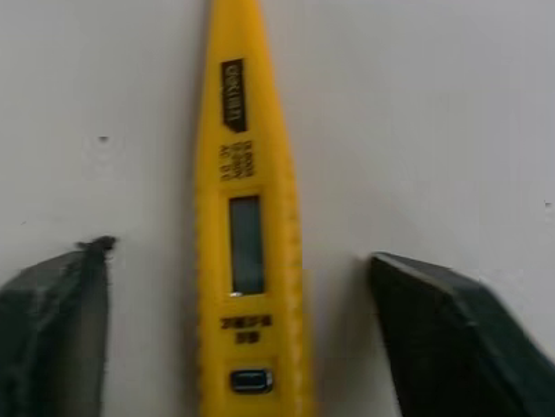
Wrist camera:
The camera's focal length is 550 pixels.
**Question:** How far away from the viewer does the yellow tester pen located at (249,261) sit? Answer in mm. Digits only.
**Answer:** 87

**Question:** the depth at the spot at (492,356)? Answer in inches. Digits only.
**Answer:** 2.6

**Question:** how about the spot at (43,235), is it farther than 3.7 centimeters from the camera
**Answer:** Yes

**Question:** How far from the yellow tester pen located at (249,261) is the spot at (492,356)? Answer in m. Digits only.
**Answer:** 0.038

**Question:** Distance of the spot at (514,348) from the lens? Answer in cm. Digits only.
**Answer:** 6.7

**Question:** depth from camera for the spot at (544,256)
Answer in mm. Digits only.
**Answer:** 99

